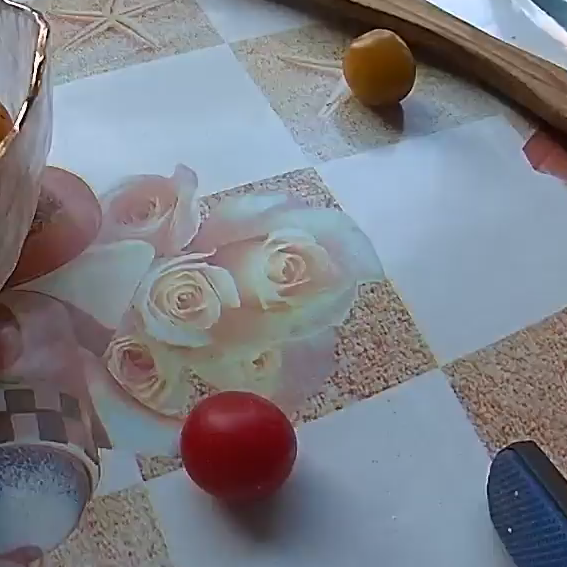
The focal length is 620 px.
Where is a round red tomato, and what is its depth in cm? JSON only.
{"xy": [238, 445], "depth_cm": 10.1}
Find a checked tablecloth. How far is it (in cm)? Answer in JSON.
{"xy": [421, 222], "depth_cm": 15.0}
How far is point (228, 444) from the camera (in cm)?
10.1
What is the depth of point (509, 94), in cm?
17.2
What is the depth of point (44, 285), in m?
0.140
